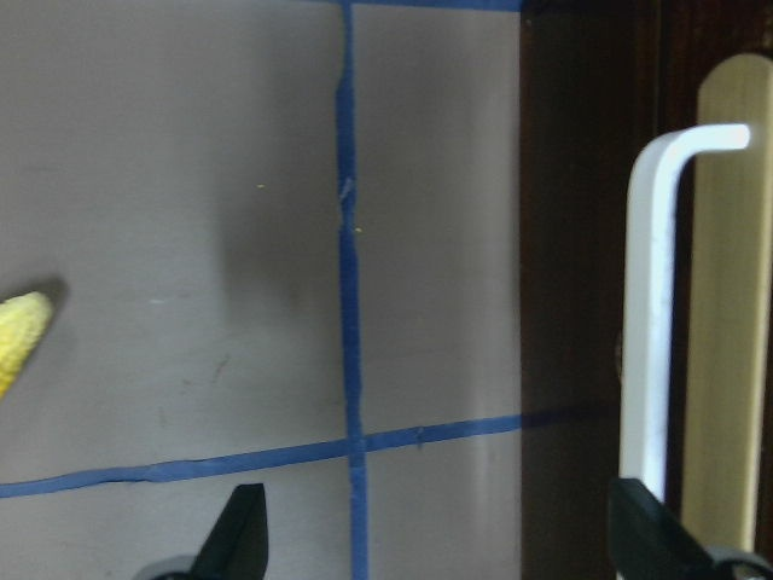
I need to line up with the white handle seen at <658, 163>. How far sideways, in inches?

2.6in to the right.

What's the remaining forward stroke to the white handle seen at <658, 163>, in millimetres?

17mm.

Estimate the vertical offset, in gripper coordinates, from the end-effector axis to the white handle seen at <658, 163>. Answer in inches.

3.7in up.

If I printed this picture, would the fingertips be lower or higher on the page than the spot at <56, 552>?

Higher.

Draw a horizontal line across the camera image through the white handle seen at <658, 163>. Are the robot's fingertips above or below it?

Below.

